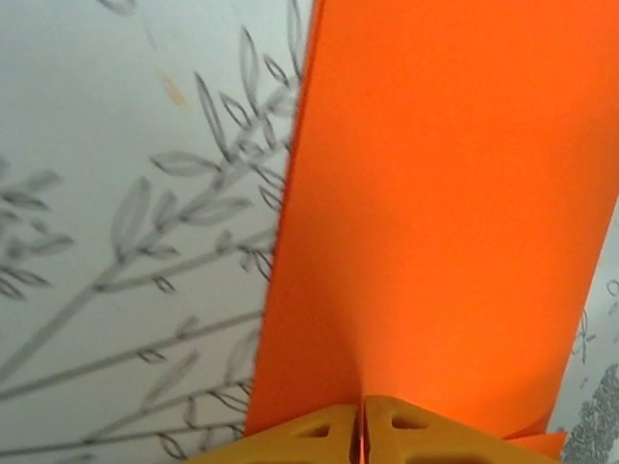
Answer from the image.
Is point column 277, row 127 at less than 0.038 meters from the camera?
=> No.
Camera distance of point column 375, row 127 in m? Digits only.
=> 0.079
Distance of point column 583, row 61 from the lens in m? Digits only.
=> 0.108
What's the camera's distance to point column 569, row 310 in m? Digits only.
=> 0.135
